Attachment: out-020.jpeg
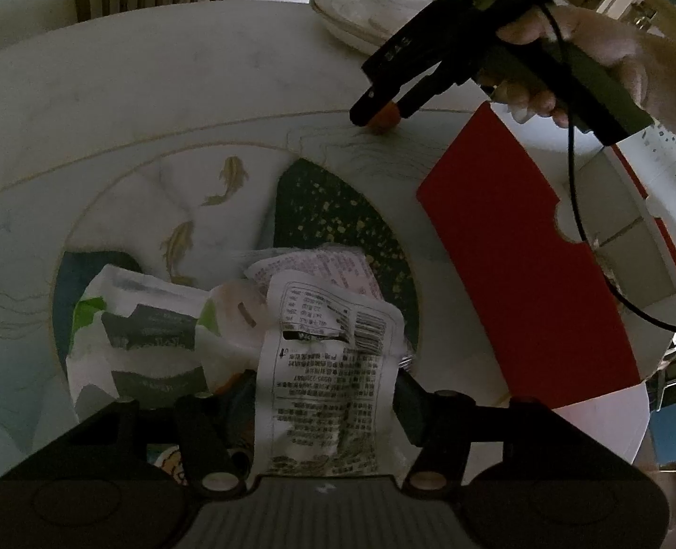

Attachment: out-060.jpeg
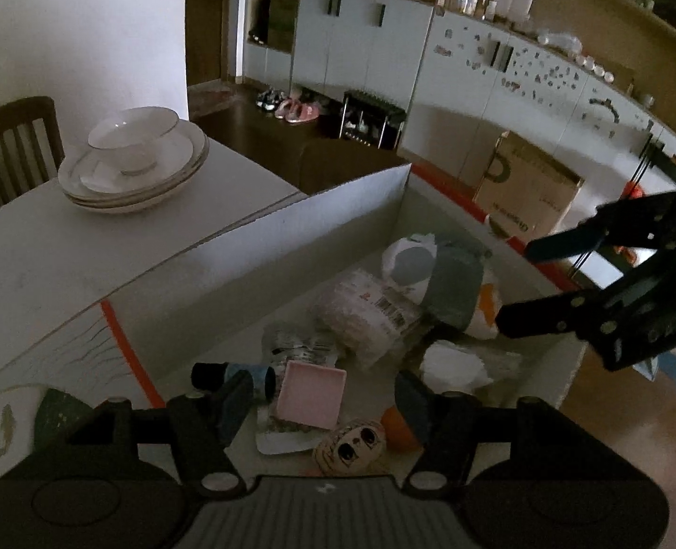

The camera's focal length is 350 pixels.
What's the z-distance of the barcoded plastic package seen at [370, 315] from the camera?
about 259 mm
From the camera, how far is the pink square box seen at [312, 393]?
about 235 mm
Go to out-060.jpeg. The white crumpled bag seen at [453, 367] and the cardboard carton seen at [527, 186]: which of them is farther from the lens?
the cardboard carton
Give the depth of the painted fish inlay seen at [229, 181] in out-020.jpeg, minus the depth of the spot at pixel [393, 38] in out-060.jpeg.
-1376 mm
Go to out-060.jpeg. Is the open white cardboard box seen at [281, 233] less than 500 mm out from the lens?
yes
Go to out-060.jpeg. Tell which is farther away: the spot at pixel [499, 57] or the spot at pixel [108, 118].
the spot at pixel [499, 57]
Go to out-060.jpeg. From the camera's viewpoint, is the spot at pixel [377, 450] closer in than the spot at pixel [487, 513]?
no
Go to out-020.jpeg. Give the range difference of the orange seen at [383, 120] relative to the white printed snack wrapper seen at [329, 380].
about 182 mm
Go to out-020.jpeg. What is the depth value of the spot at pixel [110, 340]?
about 127 mm
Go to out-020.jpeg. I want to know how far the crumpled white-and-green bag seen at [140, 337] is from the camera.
about 131 mm
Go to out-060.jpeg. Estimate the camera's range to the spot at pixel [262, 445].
about 221 mm
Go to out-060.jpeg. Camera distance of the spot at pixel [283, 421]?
about 233 mm
